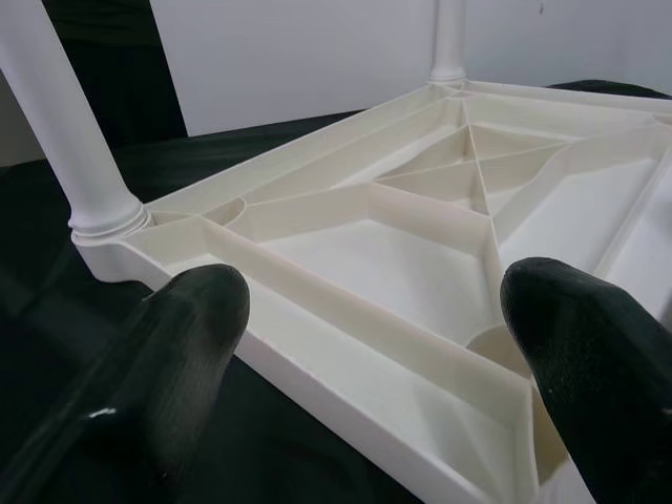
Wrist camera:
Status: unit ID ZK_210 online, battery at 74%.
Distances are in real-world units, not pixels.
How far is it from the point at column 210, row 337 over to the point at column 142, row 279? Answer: It comes to 6.8 inches.
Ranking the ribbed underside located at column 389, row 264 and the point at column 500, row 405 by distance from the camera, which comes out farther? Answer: The ribbed underside located at column 389, row 264 is farther.
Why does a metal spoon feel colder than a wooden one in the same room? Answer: Metal conducts heat away from your hand faster than wood does.
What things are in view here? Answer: White ribbed plastic piece, white posts, dark gripper fingers, dark surface
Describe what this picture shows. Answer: Two dark gripper fingers are in front of a white plastic frame with raised dividing walls and round posts at its corners, resting on a dark surface.
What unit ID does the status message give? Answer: ZK_210
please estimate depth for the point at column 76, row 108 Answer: That's 8.0 inches.
